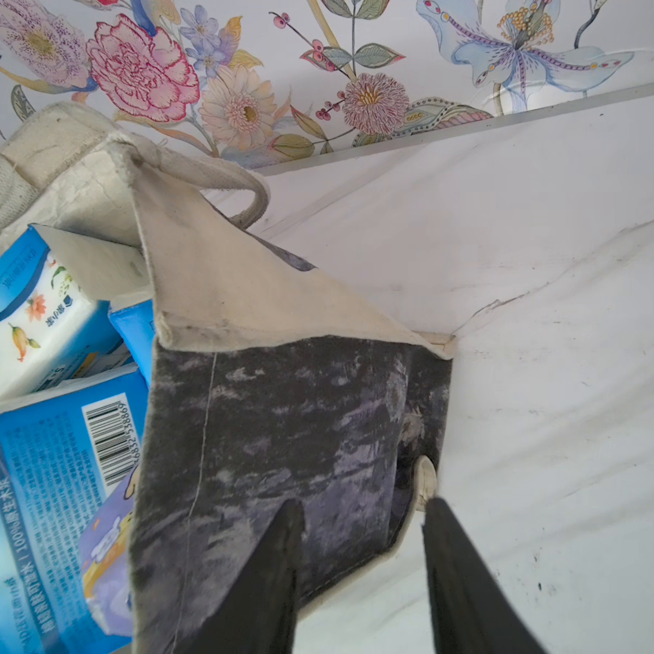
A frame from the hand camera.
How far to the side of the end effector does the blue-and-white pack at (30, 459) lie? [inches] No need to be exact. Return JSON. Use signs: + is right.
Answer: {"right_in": -7}
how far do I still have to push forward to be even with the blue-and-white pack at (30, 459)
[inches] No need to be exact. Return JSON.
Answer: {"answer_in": 3}
